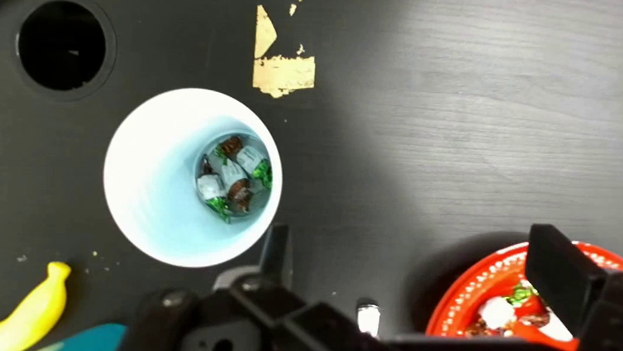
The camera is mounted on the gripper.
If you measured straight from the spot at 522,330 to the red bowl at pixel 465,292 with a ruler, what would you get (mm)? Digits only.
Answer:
83
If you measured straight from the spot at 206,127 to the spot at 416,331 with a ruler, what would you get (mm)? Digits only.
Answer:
231
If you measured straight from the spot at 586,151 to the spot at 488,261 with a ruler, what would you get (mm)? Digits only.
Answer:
129
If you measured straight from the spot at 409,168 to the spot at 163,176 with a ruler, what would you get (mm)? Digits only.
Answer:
187
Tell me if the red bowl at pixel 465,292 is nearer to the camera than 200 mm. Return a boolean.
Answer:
False
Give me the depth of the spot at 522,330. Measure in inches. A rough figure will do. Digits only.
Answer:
13
